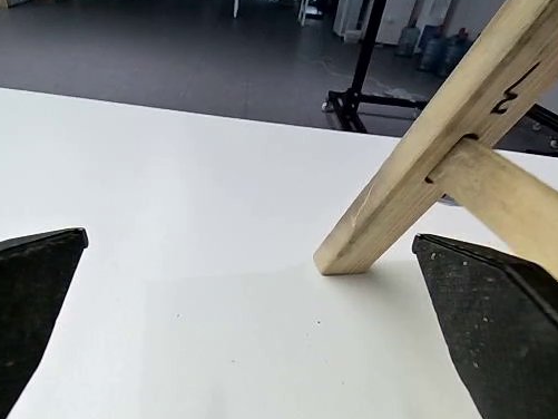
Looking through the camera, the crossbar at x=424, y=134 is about 173 millimeters away.
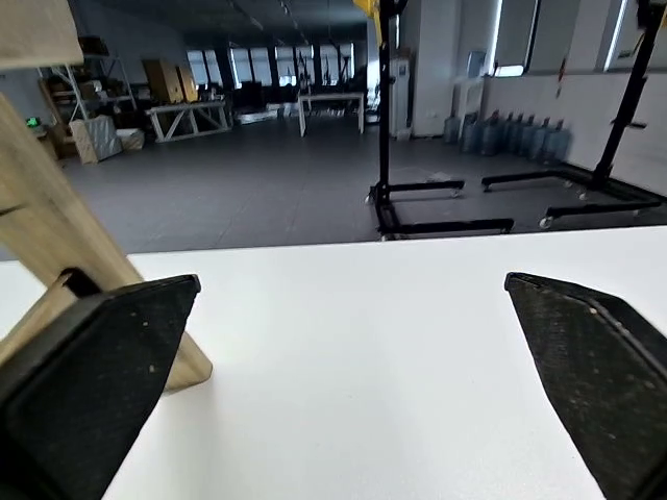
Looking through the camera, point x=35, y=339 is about 57 millimeters away.
